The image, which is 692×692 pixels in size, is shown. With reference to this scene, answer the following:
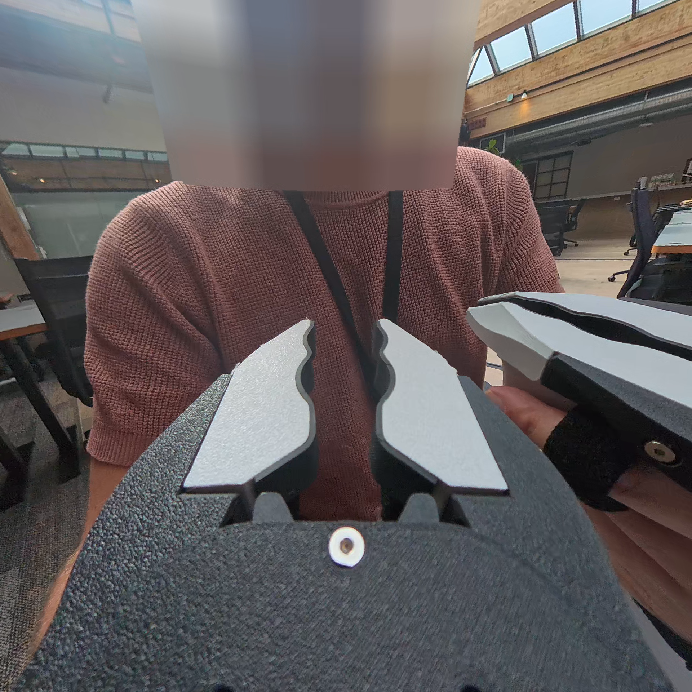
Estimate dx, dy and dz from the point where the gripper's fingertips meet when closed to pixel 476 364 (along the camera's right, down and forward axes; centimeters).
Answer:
(15.7, 3.2, 20.6)

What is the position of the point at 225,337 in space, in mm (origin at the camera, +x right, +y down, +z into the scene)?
(-112, -8, 268)

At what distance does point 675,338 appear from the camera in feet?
0.34

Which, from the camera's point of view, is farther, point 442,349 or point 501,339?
point 442,349

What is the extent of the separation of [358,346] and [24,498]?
1961mm

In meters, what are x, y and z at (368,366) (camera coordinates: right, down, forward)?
(0.025, 0.023, 0.322)

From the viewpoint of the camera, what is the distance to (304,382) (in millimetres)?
101

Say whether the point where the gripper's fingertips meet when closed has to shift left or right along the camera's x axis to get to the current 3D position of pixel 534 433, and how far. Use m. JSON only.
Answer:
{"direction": "right", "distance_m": 0.079}

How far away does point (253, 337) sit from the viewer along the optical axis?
278 mm

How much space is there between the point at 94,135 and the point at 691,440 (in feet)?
18.67

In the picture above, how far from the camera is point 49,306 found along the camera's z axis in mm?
1138

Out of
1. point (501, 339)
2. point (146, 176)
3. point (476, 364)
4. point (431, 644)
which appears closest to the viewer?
point (431, 644)

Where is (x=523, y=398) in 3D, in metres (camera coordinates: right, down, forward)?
(0.079, 0.023, 0.128)

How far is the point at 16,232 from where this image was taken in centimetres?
274.0

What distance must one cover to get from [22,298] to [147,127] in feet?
9.29

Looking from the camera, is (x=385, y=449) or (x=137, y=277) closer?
(x=385, y=449)

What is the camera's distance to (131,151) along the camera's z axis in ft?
13.34

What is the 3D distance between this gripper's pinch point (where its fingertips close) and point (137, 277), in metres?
0.20

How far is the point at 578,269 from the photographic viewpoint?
419.4cm

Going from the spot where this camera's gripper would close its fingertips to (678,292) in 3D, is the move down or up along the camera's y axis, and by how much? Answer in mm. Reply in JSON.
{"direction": "up", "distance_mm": 270}

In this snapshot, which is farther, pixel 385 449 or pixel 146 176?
pixel 146 176

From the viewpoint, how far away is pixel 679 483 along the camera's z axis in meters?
0.08

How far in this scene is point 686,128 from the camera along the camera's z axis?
4956 mm

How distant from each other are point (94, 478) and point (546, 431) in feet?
1.04

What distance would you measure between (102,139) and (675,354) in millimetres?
5681

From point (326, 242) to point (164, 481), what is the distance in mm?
279

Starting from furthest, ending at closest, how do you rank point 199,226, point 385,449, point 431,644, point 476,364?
1. point 476,364
2. point 199,226
3. point 385,449
4. point 431,644
